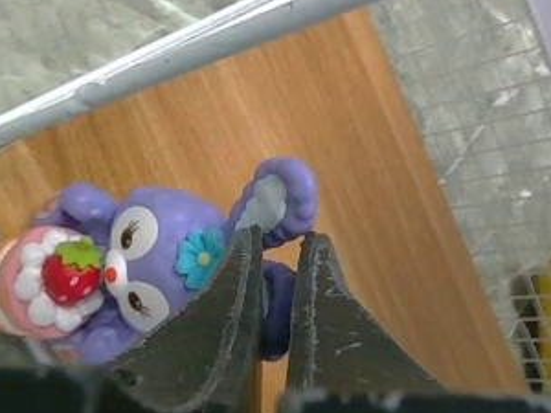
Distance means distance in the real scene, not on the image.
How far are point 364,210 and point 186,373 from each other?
0.218 m

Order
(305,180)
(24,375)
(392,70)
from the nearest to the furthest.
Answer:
(24,375) → (305,180) → (392,70)

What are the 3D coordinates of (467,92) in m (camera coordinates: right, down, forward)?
(0.105, -0.062, 0.384)

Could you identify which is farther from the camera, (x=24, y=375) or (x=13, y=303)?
(x=13, y=303)

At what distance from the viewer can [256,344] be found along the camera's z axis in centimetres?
9.2

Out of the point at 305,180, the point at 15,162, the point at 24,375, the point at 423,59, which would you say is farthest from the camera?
the point at 423,59

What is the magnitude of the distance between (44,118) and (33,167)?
5.7cm

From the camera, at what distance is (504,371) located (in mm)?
355

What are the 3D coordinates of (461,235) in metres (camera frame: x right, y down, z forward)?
(0.089, 0.014, 0.340)

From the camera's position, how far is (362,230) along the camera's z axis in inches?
11.39

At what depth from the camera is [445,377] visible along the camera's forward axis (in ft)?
1.043

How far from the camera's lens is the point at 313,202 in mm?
142

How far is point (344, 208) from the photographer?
283mm

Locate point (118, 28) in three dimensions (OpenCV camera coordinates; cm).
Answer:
(-5.1, -5.8, 23.5)

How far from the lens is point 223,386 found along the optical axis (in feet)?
0.247

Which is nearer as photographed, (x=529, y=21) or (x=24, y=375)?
(x=24, y=375)

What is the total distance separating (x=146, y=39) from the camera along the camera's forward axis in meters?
0.242

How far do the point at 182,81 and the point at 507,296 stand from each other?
237mm

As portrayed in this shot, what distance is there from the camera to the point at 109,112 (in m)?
0.214

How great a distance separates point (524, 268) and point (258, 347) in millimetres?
349

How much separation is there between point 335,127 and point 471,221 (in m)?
0.123
